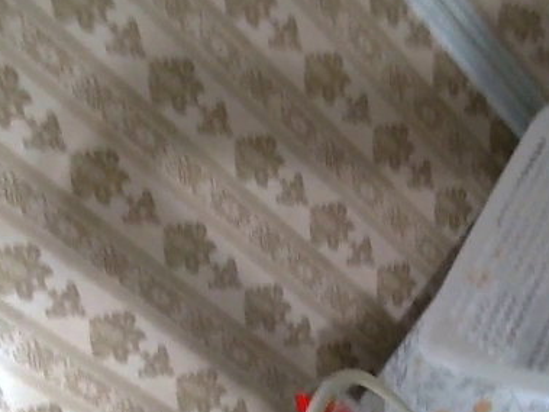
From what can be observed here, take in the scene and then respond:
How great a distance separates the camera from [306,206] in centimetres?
75.8

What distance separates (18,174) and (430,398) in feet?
1.738

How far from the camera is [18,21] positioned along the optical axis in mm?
636

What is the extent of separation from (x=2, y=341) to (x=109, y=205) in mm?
199

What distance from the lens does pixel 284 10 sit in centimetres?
73.0

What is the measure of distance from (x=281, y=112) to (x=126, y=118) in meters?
0.192

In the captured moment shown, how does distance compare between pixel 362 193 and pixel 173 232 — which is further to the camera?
pixel 362 193

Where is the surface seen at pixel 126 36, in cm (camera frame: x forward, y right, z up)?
(67.3, -16.9, 19.2)

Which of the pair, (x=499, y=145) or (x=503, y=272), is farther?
(x=499, y=145)

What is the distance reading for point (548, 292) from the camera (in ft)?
1.937

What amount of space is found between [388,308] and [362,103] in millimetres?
291

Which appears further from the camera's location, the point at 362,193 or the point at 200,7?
the point at 362,193

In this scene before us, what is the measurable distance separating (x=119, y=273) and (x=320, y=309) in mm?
274

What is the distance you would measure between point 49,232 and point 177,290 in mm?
164

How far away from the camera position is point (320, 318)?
2.547 ft

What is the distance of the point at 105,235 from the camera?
0.679 m

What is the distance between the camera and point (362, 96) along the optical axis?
0.772 metres

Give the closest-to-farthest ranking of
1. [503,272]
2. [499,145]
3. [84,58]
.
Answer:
[503,272] → [84,58] → [499,145]

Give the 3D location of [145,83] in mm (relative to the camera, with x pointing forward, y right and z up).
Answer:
(683, -150, 142)

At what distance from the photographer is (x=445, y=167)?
0.822 m

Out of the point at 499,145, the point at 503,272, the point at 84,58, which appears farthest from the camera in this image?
the point at 499,145

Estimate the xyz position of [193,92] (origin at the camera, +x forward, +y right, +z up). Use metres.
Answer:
(0.701, -0.097, 0.135)

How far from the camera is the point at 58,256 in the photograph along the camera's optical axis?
0.664 meters
